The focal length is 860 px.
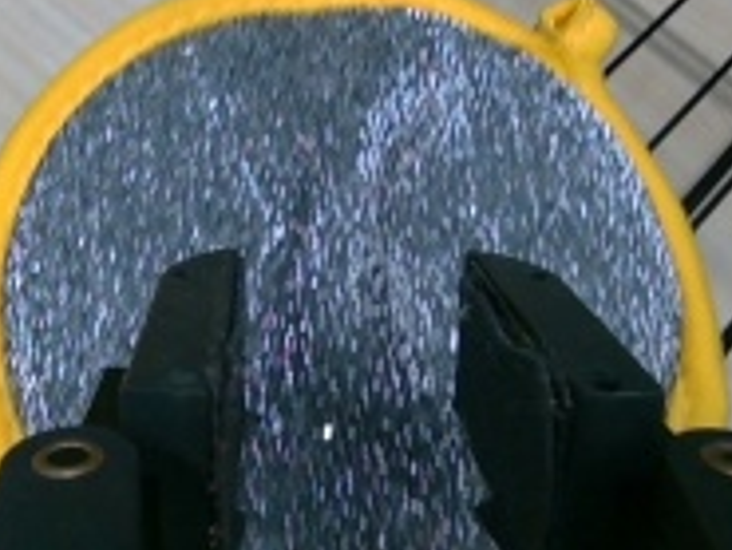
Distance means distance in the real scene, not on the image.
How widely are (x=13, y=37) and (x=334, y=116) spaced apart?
106 millimetres

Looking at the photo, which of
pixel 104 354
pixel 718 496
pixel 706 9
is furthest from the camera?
pixel 706 9

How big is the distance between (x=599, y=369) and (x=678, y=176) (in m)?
0.162

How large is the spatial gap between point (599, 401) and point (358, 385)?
0.194 ft

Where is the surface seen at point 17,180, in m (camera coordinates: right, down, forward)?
(-0.060, -0.016, 0.142)

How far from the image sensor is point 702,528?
0.066 metres

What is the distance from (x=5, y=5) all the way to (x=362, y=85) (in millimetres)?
113

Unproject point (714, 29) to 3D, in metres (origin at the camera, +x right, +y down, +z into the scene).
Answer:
(0.095, -0.067, 0.246)

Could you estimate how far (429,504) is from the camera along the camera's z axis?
0.404 feet

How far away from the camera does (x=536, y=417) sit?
8.1cm

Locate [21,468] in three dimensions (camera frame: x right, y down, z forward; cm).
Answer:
(-2.7, 1.5, 6.6)

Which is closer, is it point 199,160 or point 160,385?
point 160,385

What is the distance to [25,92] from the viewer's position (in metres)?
0.204

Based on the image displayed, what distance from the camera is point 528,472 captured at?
0.083 meters

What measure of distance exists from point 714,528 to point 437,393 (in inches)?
2.67

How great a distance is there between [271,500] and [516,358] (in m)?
0.049

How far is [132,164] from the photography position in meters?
0.145

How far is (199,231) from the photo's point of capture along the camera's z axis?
139mm

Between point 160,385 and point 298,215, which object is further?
point 298,215

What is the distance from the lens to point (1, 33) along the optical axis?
0.684ft

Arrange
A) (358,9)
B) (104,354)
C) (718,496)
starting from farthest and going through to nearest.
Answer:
(358,9) > (104,354) > (718,496)

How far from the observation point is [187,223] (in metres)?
0.140

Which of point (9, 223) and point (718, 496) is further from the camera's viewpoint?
point (9, 223)
